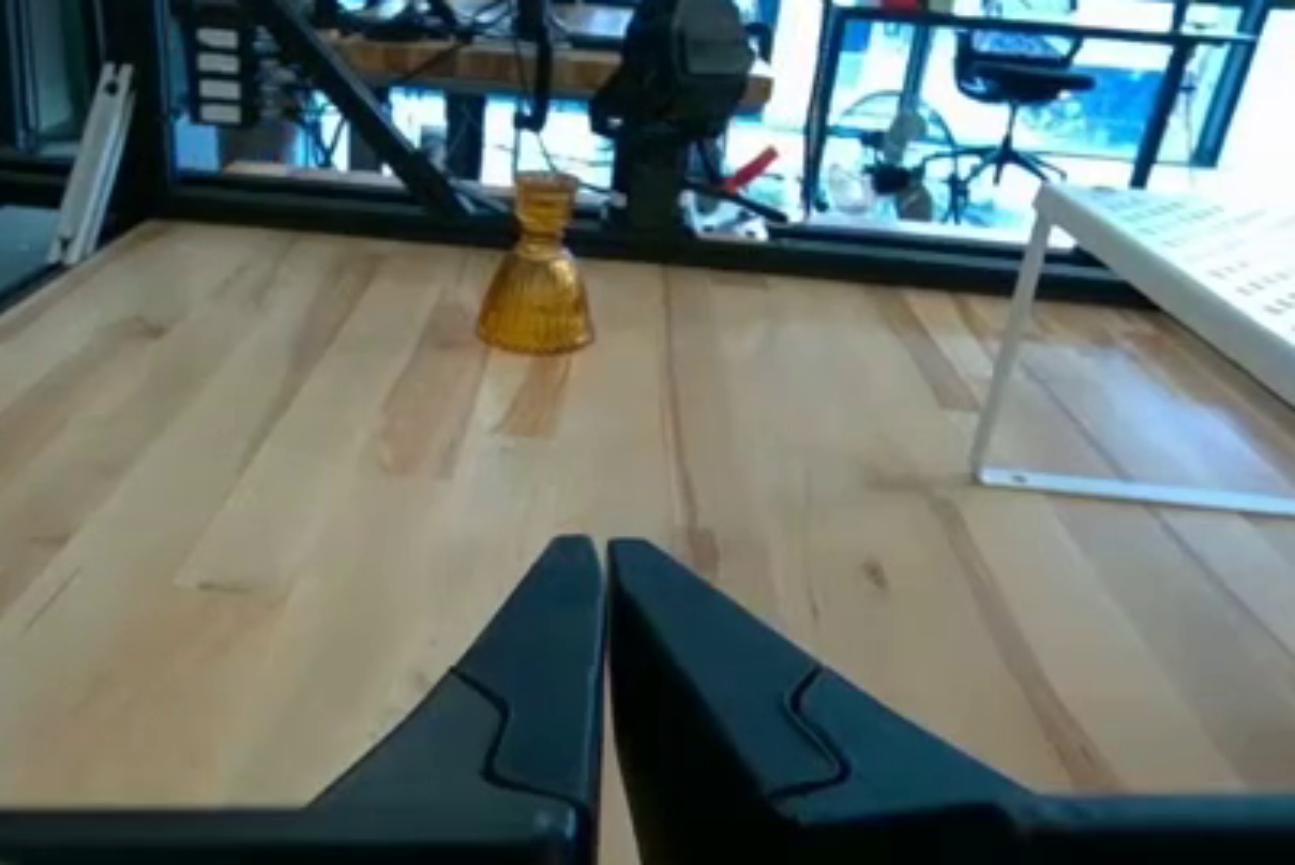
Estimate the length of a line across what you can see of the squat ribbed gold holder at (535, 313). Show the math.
True size ≈ 9.9 cm
Edges: (536, 175), (536, 355)
Size in the image = 355 - 175 = 180 px
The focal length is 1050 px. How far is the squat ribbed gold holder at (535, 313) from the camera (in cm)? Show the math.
Distance from the camera = focal length × true size / size in the image = 1050 × 9.9 / 180 = 57.8 cm
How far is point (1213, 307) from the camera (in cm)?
30.2
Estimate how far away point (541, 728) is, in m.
0.07
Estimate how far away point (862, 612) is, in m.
0.38
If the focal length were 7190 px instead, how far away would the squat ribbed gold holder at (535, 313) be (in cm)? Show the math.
Distance from the camera = focal length × true size / size in the image = 7190 × 9.9 / 180 = 395.4 cm
